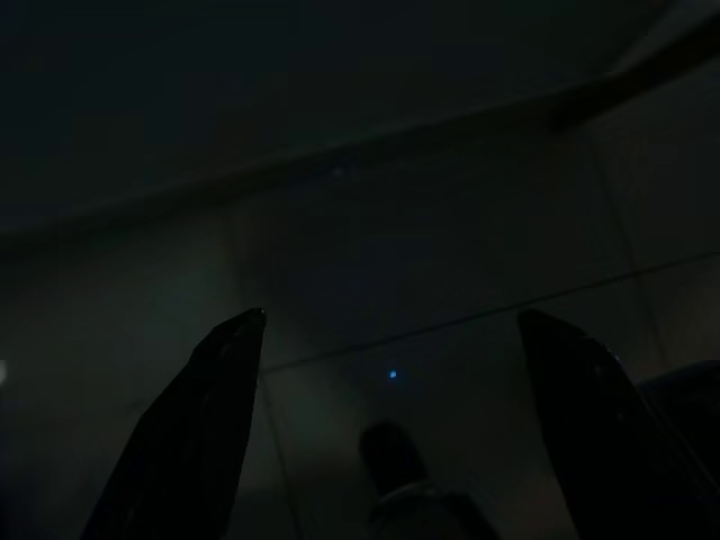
camera to the point at (x=277, y=414) distance pls
Answer in centimeters.
Answer:
58.2
nearer the camera? the point at (x=401, y=353) or the point at (x=206, y=345)
Answer:
point at (x=206, y=345)
If I'm looking through this camera, how far away is the point at (x=347, y=431), in centimeters?
Answer:
57.9
Give the depth of the point at (x=340, y=456) relative to the camera. Answer in centimeters.
Answer:
57.6
Estimate the camera's range to the point at (x=233, y=242). Answer in centimeters.
Answer:
63.9
Give me the range from the camera to the point at (x=379, y=341). Answer in centimeters.
Answer:
60.1
How far is the point at (x=347, y=431) away from the point at (x=233, y=242), in centimeters?
Answer:
30.2
